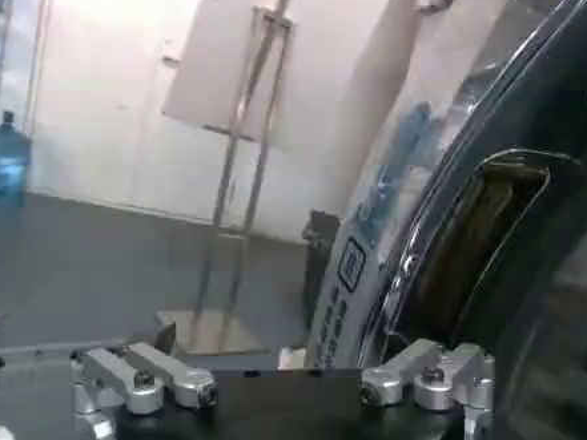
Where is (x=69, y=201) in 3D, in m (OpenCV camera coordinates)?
(-1.572, -0.131, 2.966)

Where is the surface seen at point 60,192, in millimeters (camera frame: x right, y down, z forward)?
(-1737, -209, 3140)

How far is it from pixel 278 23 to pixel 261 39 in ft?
0.226

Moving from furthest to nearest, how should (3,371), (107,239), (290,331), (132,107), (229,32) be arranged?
(132,107)
(107,239)
(290,331)
(229,32)
(3,371)

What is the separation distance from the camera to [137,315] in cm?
148.6

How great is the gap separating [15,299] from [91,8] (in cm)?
250.7

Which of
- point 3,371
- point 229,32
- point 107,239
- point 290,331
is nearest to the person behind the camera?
point 3,371

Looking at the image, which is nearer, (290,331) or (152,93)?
(290,331)

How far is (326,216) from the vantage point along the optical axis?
5.949 feet

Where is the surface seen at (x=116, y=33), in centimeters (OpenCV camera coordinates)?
(-128.1, -134.5, 309.0)

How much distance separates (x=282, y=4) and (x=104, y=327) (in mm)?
1112

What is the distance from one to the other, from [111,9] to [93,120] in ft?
2.593

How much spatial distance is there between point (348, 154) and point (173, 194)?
4.477ft

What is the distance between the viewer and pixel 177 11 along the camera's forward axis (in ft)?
10.419

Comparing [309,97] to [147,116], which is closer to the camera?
[309,97]

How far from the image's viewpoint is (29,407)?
2.298ft

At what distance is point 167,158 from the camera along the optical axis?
3.308 meters

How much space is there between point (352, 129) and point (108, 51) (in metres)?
1.868

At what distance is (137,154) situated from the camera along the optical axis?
3.250 m

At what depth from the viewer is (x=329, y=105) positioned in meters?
1.519

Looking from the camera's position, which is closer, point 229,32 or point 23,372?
point 23,372

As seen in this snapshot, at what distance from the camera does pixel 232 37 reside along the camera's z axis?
1270mm

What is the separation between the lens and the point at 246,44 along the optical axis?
51.06 inches
